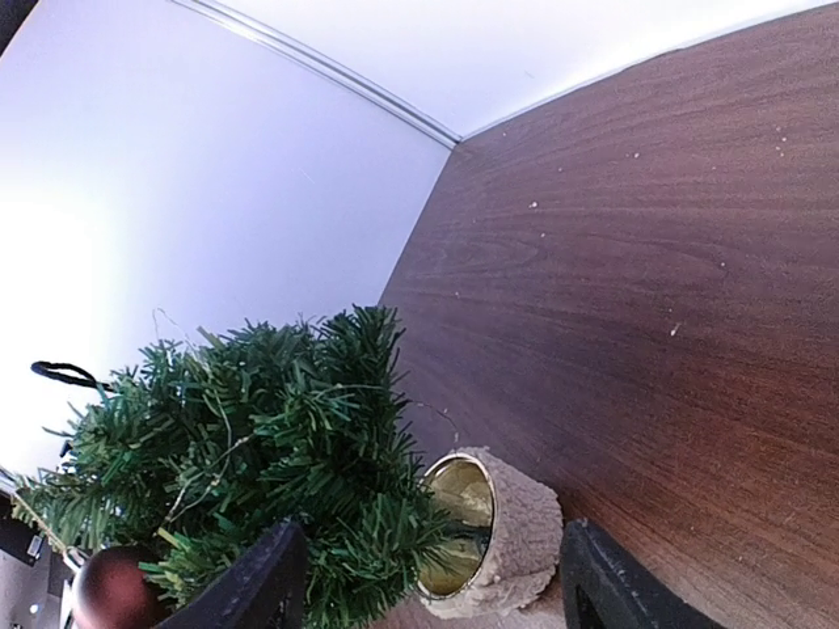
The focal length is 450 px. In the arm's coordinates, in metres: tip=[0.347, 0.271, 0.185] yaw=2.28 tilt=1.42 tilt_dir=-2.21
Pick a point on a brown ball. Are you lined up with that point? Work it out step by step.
Brown ball: at (114, 596)
Where the gripper would land if lowered vertically: (723, 580)
Error right in the image ≈ -0.105 m
Error up in the image ≈ -0.017 m
Image right, in the arm's axes = (cos(yaw), sin(yaw)) = (cos(2.28), sin(2.28)) = (-0.651, 0.759)
Image up, in the arm's axes = (-sin(yaw), cos(yaw)) = (-0.759, -0.651)
Move = error right × image right + error up × image up = -0.105 × (-0.651, 0.759) + (-0.017) × (-0.759, -0.651) = (0.081, -0.069) m
New position = tip + move = (0.347, 0.271) + (0.081, -0.069) = (0.428, 0.202) m
Length of the move = √(0.081² + (-0.069)²) = 0.106 m
Lined up (within 0.02 m)? 0.106 ≥ 0.02, so no
